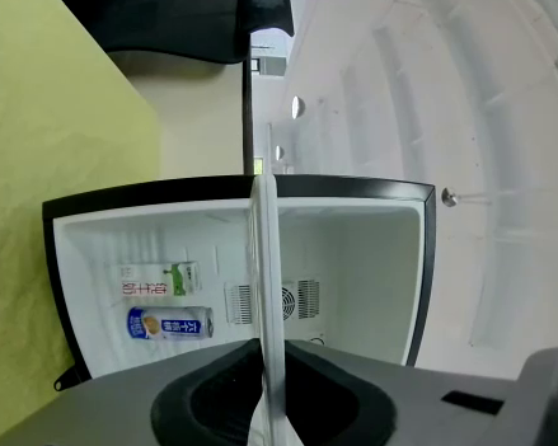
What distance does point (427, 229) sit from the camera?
0.199 m

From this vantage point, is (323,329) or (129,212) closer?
(129,212)

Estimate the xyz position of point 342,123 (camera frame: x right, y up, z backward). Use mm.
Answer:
(1175, 1853, -3341)

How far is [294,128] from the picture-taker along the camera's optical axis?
12.455ft

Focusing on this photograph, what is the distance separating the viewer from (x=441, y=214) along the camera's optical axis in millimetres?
2037

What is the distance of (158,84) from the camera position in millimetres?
496

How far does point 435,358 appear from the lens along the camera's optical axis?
1.406m

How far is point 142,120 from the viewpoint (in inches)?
15.50

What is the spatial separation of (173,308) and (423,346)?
269.5 cm

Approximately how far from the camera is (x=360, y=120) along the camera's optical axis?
10.371 feet

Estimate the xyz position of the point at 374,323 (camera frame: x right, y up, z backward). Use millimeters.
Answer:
(155, -157, -265)

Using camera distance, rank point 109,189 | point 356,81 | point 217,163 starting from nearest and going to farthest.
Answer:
point 109,189 < point 217,163 < point 356,81

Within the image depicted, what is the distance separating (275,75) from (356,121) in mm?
2196

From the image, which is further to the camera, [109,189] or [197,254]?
[197,254]

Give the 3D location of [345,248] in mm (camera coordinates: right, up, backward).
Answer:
(131, -49, -367)

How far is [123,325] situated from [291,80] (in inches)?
193.40

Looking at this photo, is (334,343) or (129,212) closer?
(129,212)

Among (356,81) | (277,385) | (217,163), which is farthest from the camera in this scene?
(356,81)

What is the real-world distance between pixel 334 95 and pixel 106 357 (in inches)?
171.91

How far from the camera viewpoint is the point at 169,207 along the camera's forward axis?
157 millimetres

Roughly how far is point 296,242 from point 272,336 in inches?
12.05

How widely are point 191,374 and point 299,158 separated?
156.06 inches

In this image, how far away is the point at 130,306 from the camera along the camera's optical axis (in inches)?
9.23
